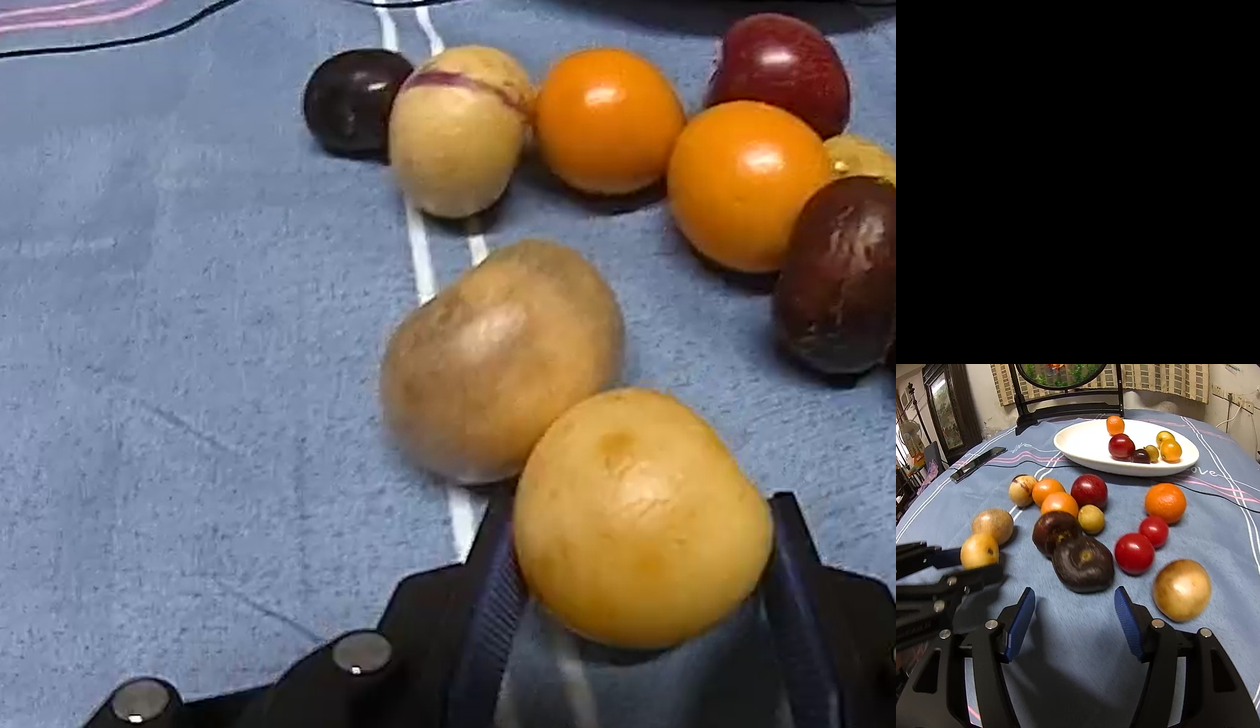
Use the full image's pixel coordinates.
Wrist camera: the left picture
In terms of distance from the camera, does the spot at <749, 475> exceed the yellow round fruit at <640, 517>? yes
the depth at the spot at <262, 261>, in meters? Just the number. 0.175
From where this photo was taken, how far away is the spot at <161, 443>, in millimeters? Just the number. 152
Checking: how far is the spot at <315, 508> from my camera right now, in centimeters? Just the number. 14.2
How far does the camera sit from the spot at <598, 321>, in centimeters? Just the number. 11.9
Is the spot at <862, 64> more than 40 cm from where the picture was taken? no
